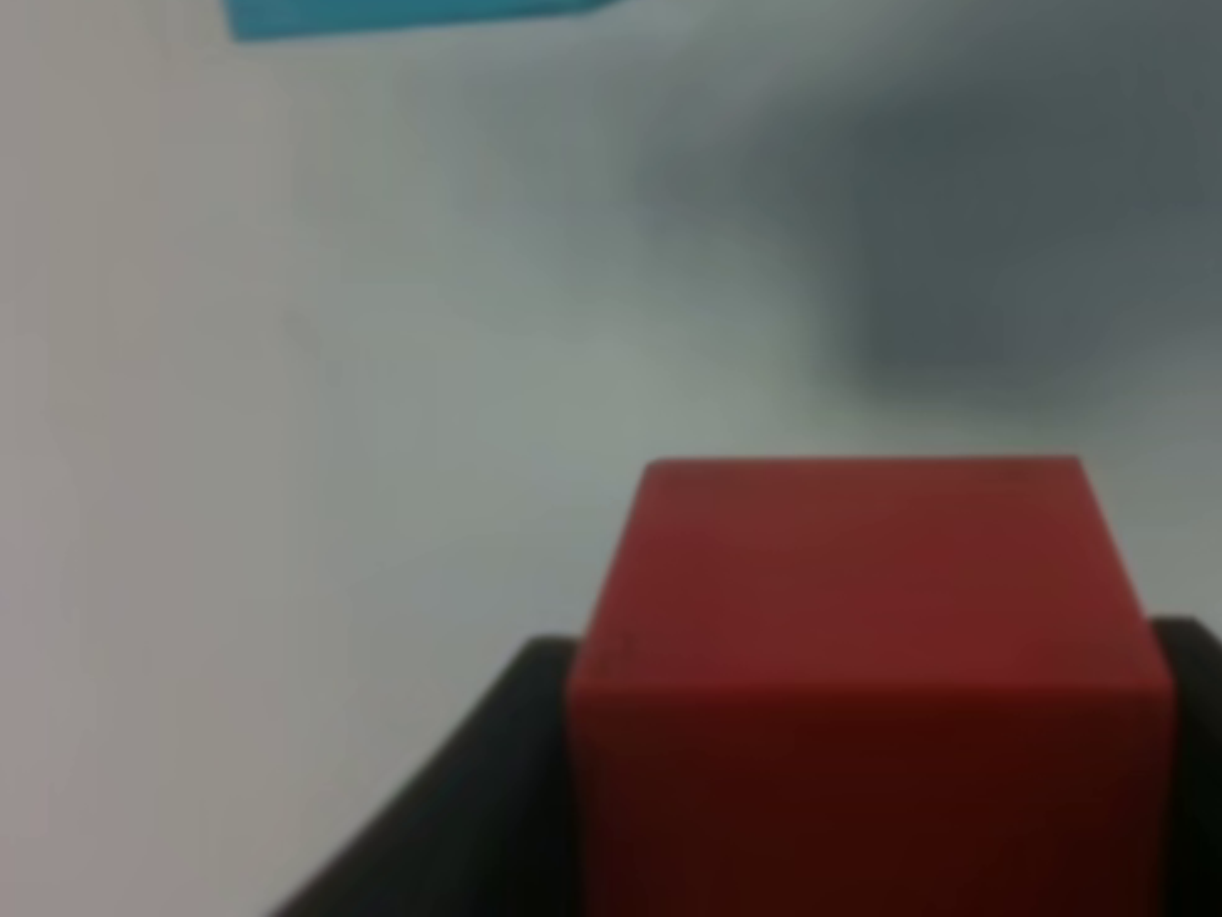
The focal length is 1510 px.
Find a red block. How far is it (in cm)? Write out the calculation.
Pixel: (870, 692)
Opposite edges: (572, 688), (1171, 688)
Apparent size = 1171 - 572 = 599 px
Real size ≈ 4.1 cm
Depth = focal length · real size / apparent size = 1510 · 4.1 / 599 = 10.3 cm
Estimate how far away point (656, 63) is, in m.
0.215
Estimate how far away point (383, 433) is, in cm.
23.5
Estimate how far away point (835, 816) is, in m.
0.106
